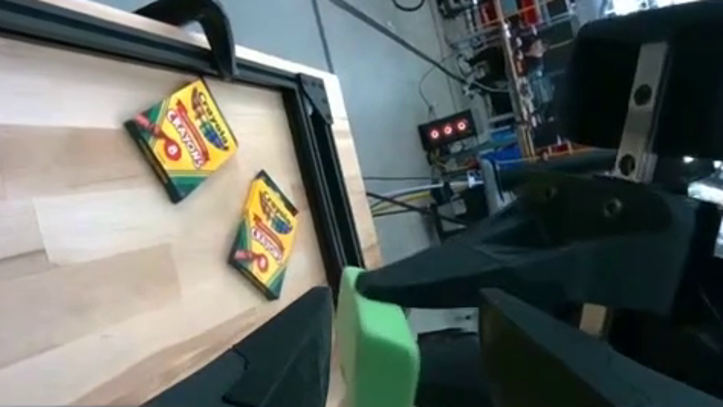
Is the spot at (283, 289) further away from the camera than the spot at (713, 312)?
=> Yes
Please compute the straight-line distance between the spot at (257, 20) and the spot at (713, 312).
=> 233.8 cm
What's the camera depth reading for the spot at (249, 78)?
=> 51.0 cm
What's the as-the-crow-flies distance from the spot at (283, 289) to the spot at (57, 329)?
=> 23.6 cm
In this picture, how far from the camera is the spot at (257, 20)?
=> 224.0 cm
